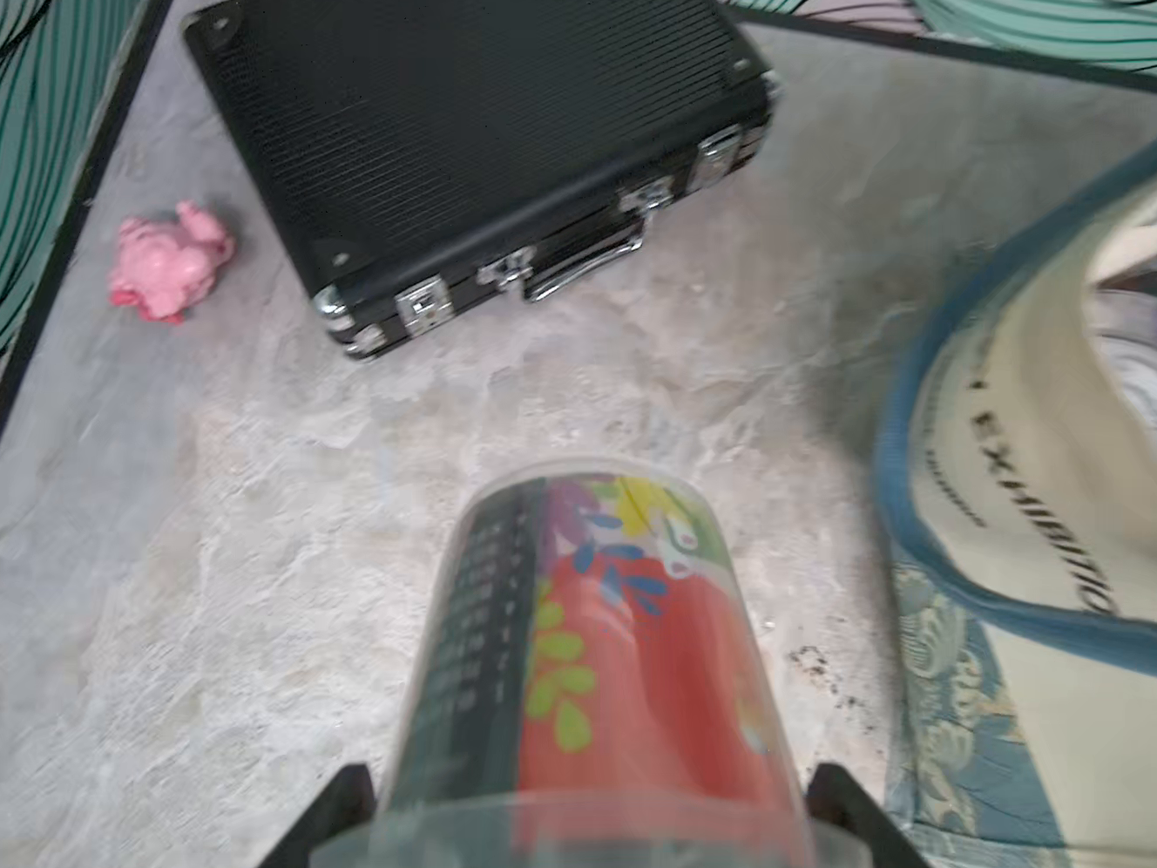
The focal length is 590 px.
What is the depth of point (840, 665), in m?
0.326
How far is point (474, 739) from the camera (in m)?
0.075
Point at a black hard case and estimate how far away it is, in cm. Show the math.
Position in the image: (468, 86)
Edges: (261, 194), (726, 18)
Span in pixels = sqrt((726 - 261)**2 + (194 - 18)**2) = 497 px
True span ~ 29.1 cm
Distance = focal length * true span / span in pixels = 590 * 29.1 / 497 = 34.5 cm
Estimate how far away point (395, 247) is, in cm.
30.8
